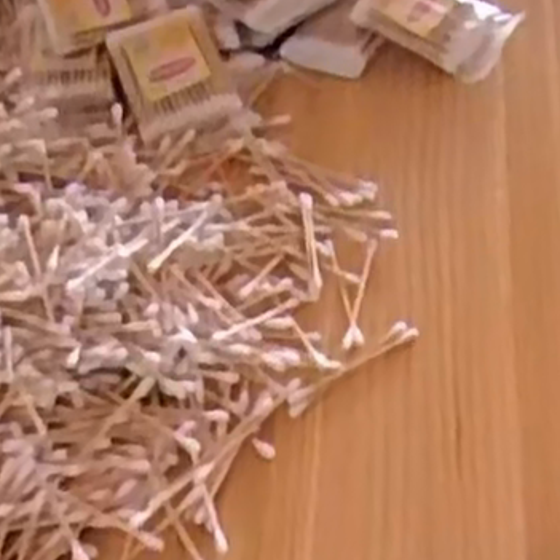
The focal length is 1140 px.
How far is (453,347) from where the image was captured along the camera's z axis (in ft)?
1.888

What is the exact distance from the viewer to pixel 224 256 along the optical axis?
0.616m

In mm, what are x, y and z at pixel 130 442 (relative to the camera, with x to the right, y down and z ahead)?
(-71, 78, 558)

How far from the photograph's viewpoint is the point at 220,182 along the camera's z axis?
667 millimetres

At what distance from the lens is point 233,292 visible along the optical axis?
602 mm

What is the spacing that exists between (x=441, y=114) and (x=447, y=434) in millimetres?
218

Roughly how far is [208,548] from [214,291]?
0.138 metres

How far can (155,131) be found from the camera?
68.5cm

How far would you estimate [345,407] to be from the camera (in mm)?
561

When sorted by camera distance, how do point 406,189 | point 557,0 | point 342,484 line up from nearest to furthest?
point 342,484 < point 406,189 < point 557,0

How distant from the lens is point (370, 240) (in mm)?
623

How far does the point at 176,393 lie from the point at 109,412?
0.033 meters

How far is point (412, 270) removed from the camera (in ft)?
1.984

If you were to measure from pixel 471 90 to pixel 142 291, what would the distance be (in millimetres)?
246

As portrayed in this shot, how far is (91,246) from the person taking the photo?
56.6 cm

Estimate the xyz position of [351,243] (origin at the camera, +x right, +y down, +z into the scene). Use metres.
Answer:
(0.039, -0.020, 0.622)

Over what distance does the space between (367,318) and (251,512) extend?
4.65 inches

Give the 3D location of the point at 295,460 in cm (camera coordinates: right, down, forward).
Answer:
(0.8, 8.6, 54.6)

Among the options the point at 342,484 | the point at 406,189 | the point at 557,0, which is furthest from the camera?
the point at 557,0

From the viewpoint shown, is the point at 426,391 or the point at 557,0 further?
the point at 557,0

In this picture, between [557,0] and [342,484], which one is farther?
[557,0]
